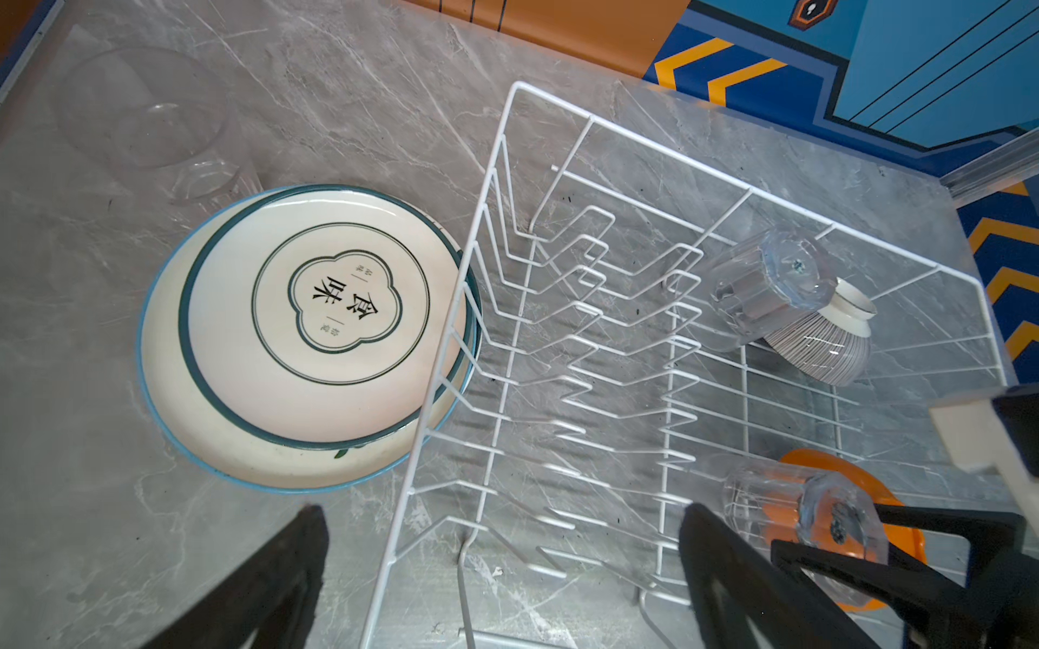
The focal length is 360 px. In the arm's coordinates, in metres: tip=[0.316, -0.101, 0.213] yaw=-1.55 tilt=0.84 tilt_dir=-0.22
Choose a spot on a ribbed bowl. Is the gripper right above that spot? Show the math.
Ribbed bowl: pixel (820, 342)
Going straight down, the gripper lands at: (434, 482)
Offset right in the picture ≈ 0.321 m
Offset up in the picture ≈ 0.101 m
Picture right, in the arm's axes = (cos(yaw), sin(yaw)) = (cos(-1.55), sin(-1.55)) = (0.021, -1.000)
Picture up, in the arm's axes = (-sin(yaw), cos(yaw)) = (1.000, 0.021)
Move = offset right · picture right + offset up · picture up = 0.321 · (0.021, -1.000) + 0.101 · (1.000, 0.021) = (0.108, -0.319) m
New position = tip + move = (0.316, -0.101) + (0.108, -0.319) = (0.424, -0.420) m
Distance to move = √(0.108² + (-0.319)²) = 0.337 m
Lined up (within 0.02 m)? 0.337 ≥ 0.02, so no
